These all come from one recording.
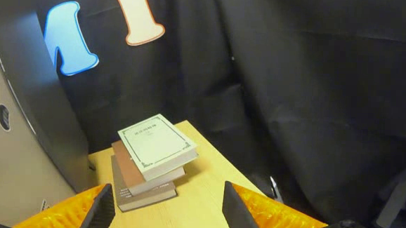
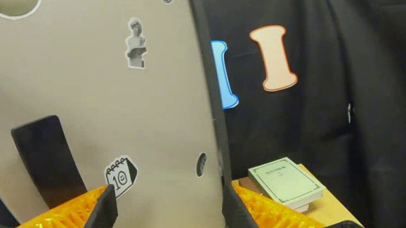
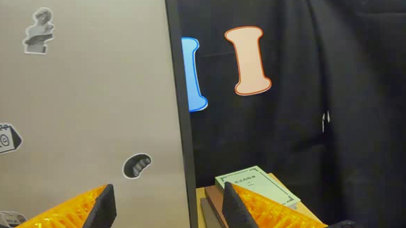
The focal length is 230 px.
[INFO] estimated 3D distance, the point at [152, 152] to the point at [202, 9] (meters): 0.685
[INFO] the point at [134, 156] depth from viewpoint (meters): 0.293
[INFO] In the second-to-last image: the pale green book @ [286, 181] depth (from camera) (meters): 0.674
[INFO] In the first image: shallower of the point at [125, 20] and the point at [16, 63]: point at [16, 63]
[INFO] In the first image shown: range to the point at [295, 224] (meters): 0.098
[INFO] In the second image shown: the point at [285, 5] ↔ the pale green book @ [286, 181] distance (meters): 0.815
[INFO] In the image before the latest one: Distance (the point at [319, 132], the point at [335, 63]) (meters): 0.352
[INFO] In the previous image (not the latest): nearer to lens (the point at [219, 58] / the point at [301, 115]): point at [219, 58]
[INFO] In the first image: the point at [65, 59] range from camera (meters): 0.663
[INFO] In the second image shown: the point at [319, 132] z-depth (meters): 0.941
